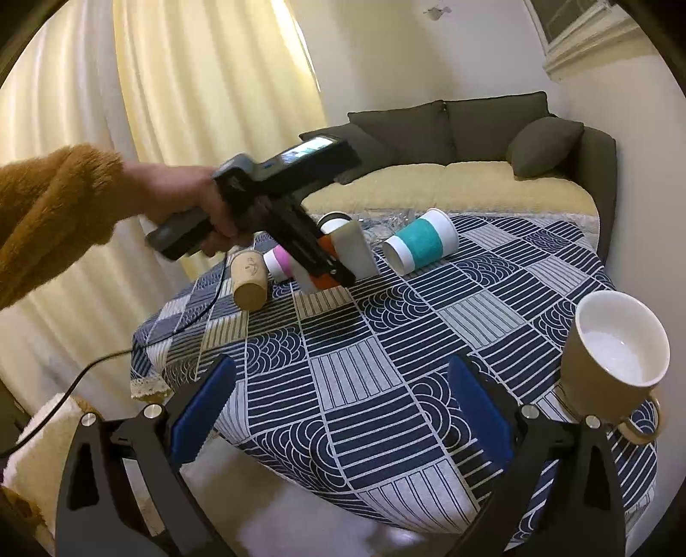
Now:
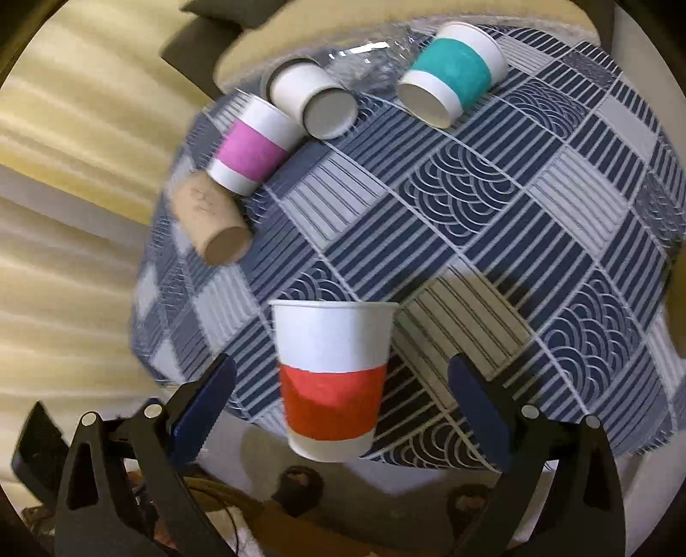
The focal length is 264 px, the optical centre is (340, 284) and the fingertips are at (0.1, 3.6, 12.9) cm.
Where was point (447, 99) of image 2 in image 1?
[404, 255]
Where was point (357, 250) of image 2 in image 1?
[319, 324]
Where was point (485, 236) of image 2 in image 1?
[395, 330]
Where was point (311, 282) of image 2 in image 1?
[285, 332]
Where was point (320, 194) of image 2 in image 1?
[316, 294]
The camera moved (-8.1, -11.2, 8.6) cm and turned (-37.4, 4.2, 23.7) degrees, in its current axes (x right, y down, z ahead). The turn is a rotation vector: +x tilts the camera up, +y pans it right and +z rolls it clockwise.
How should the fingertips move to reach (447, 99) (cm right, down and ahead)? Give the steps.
Same point in image 1: (404, 255)
Lens distortion: too large to triangulate
Estimated depth ≈ 14.4 cm
Right of the camera ≈ 7.8 cm
Down from the camera ≈ -13.4 cm
Offset = (right, down, depth) - fingertips = (7.8, -13.4, 14.4) - (0.1, 3.6, 12.9) = (7.7, -17.0, 1.5) cm
Would closing now pinch that exact spot? no
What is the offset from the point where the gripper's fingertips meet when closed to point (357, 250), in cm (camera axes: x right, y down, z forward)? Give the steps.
Same point in image 1: (319, 324)
Lens distortion: small
Corrected for the turn = (319, 324) rotated by (37.4, -4.2, -23.7) degrees = (277, 155)
Parallax in y = 155 - 250 = -95 px
Pixels from centre = 155 - 284 = -129 px
Depth = (focal length * move down - pixels from centre * move ahead) / parallax = (264 * (-11.2) - (-129) * 8.6) / (-95) = (-2956.8 - (-1109.4)) / (-95) = -1847.4 / (-95) = 19.4 cm
Right of the camera = (x - centre x) * depth / focal length = (357 - 340) * 19.4 / 264 = 1.2 cm
Down from the camera = (y - centre y) * depth / focal length = (250 - 284) * 19.4 / 264 = -2.5 cm
Offset = (right, down, depth) - fingertips = (1.2, -2.5, 19.4) - (0.1, 3.6, 12.9) = (1.1, -6.1, 6.5) cm
Would closing now pinch that exact spot? no
